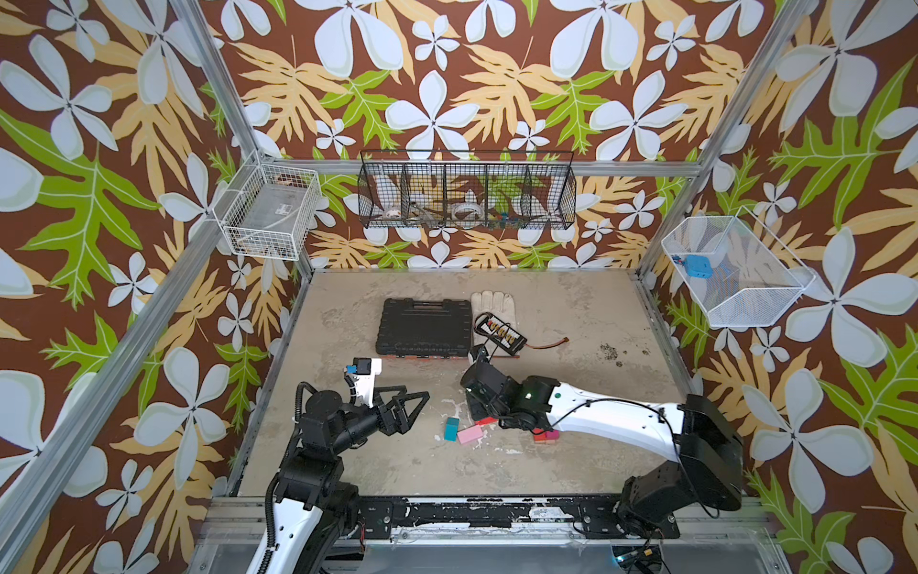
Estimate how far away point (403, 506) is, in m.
0.775
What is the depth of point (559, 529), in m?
0.747
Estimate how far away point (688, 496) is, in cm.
47.3
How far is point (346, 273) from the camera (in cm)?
125.8
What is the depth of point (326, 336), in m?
1.066
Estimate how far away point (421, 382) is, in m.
0.976
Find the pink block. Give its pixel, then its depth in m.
(472, 433), 0.867 m
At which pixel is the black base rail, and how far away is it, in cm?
(586, 517), 75.6 cm
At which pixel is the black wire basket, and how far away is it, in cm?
(446, 188), 98.2 cm
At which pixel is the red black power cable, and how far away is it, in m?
(566, 339), 1.046 m
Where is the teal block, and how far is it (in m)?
(450, 434), 0.869 m
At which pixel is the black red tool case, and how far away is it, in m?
(406, 328), 1.012 m
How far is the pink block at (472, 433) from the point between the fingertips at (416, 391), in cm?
23.9
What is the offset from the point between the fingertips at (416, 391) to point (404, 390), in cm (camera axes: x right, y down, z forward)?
-3.0, 0.8, 3.7
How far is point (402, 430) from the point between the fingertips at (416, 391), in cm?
10.7
